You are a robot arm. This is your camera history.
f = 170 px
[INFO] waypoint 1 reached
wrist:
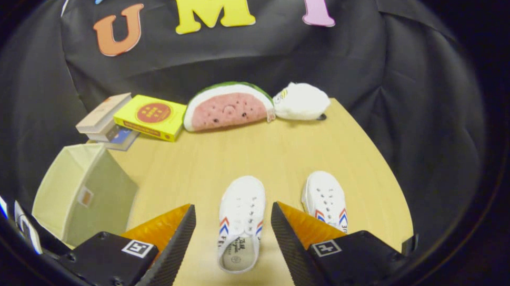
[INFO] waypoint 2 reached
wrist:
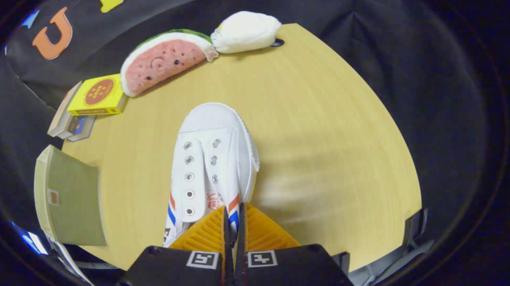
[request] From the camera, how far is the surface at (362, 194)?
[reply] It's about 210 mm away.
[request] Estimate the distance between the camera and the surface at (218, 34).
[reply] It's about 356 mm away.
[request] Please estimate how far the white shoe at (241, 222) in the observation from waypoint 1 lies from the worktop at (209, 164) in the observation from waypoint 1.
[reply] Around 223 mm.
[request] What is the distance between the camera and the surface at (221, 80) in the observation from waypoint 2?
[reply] Close to 384 mm.
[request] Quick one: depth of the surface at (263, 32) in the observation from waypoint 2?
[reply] Looks like 333 mm.
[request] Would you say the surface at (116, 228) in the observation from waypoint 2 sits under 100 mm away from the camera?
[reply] no
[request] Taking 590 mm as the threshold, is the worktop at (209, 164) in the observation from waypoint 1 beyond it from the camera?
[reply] no
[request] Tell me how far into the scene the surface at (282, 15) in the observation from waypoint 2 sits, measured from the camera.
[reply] Around 509 mm.
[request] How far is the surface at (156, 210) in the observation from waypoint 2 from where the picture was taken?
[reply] 251 mm, roughly.
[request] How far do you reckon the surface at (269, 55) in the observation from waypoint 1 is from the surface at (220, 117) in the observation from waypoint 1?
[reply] Straight line: 430 mm.
